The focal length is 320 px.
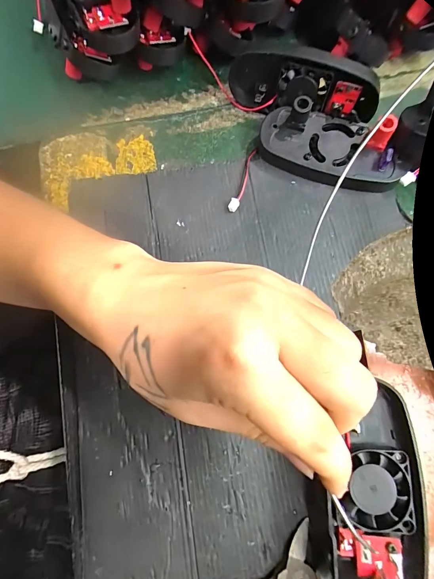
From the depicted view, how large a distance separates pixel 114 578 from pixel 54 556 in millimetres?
158

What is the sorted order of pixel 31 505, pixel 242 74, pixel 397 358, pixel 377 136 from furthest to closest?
pixel 31 505, pixel 242 74, pixel 377 136, pixel 397 358

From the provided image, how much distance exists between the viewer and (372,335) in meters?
0.180

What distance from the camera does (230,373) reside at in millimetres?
108

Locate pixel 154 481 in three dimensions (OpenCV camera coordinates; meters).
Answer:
(-0.040, 0.124, 0.205)

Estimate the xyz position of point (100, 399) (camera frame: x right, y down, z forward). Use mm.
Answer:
(-80, 75, 217)

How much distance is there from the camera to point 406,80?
0.291 meters

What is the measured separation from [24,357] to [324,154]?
0.344 m

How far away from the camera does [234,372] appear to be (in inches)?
4.25

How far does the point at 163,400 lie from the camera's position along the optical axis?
0.138 meters

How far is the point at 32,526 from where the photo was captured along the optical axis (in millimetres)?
299

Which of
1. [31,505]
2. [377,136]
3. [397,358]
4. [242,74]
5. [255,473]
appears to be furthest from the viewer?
[31,505]

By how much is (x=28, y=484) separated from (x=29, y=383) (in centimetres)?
9.3

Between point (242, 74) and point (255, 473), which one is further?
point (242, 74)

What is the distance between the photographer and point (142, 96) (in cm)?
28.7

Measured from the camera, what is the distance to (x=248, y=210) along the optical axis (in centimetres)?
25.4

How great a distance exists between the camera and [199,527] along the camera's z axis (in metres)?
0.199

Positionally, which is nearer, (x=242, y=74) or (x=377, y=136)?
(x=377, y=136)

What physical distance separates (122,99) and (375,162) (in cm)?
22.6

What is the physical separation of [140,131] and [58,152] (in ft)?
0.233

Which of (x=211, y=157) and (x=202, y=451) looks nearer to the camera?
(x=202, y=451)

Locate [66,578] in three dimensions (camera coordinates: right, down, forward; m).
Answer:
(-0.141, 0.270, 0.297)

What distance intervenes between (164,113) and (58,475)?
14.03 inches
